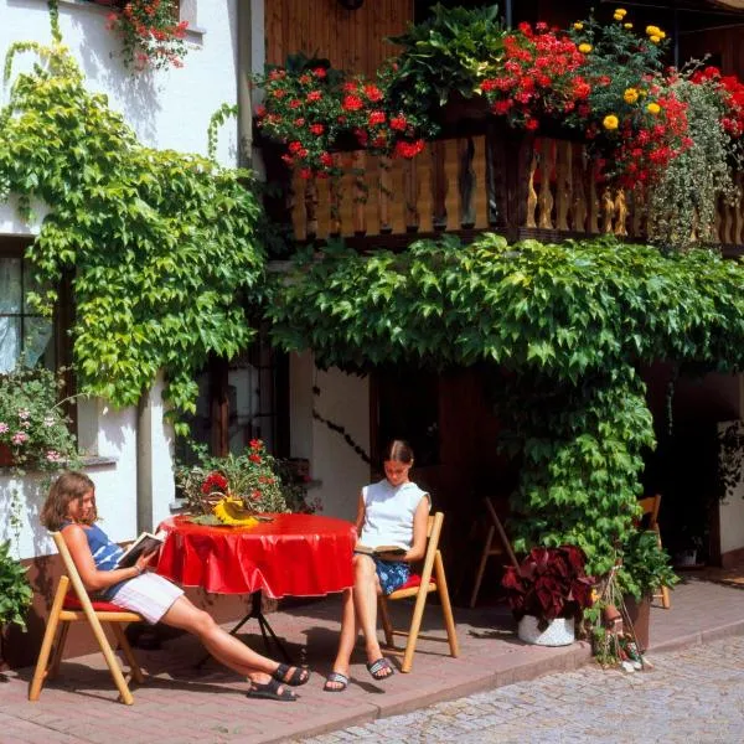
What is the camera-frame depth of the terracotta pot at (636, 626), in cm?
981.2
